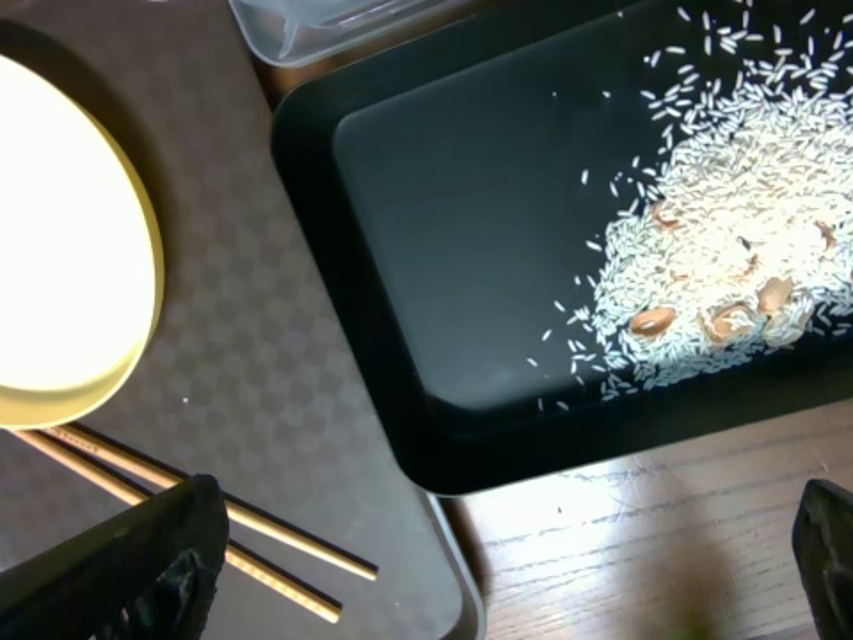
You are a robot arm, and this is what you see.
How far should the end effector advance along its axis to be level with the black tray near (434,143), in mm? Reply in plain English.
Moving straight along its axis, the tool tip reaches the level of the black tray near (434,143) after 197 millimetres.
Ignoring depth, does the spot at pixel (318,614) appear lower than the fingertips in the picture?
Yes.
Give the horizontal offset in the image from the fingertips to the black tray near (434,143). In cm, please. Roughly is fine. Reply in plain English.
Compared with the fingertips, the black tray near (434,143) sits off to the side by 3 centimetres left.
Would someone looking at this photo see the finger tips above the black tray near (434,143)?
No.
